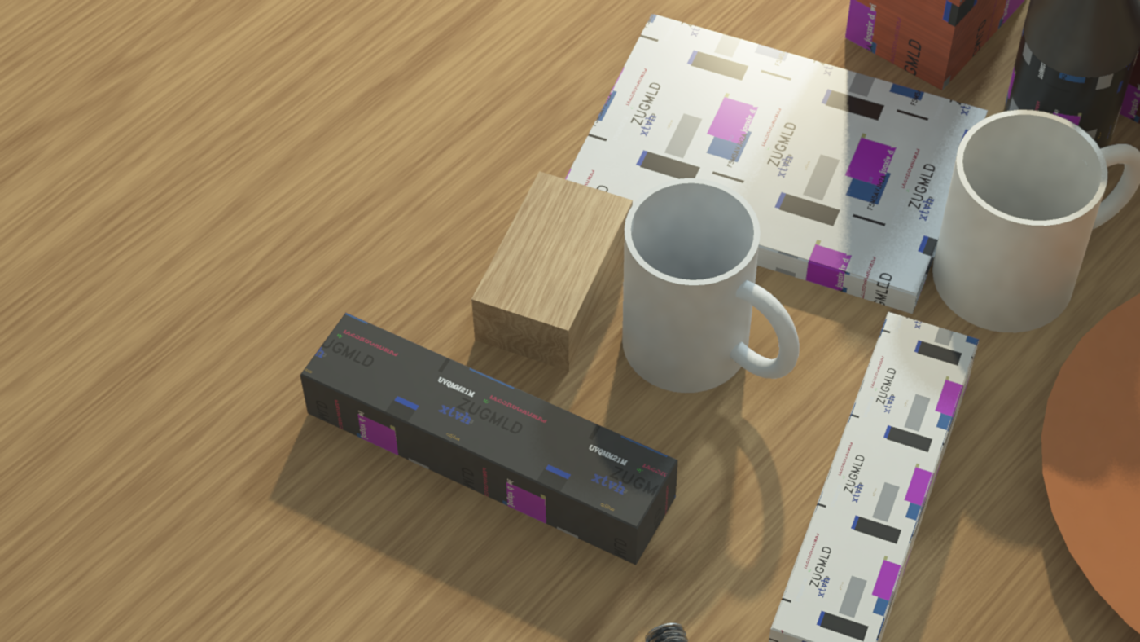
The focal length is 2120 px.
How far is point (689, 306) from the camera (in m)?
1.040
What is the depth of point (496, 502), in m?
1.065
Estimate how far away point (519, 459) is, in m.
1.036
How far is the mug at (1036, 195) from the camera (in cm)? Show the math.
True size ≈ 11.7 cm
Endpoints: (983, 327), (1067, 120)
Apparent size = √((1067 − 983)² + (327 − 120)²) = 223 px
Depth = focal length × true size ÷ apparent size = 2120 × 11.7 ÷ 223 = 111.2 cm
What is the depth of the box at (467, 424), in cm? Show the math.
True size ≈ 19.4 cm
Endpoints: (314, 354), (663, 515)
Apparent size = √((663 − 314)² + (515 − 354)²) = 384 px
Depth = focal length × true size ÷ apparent size = 2120 × 19.4 ÷ 384 = 107.1 cm
